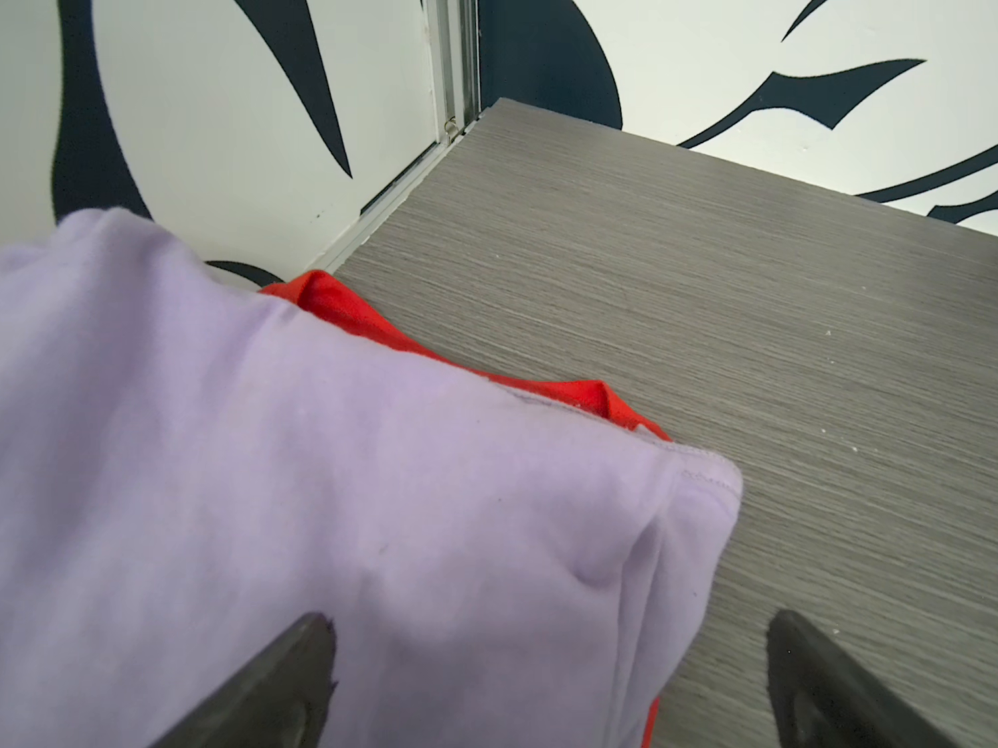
Determine the lateral and vertical displacement of the end effector required to align it with the red shirt at <339, 305> in the gripper's frame. Reply in plain English.
Just 0.100 metres left and 0.020 metres up.
I need the approach-axis distance from the fingertips to the red shirt at <339, 305>. Reply in plain English.
0.160 metres along the approach axis.
